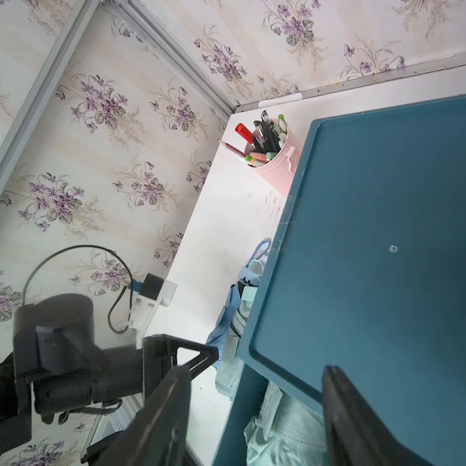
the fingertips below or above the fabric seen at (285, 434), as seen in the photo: above
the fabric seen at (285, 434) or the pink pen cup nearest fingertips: fabric
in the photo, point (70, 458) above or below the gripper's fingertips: below
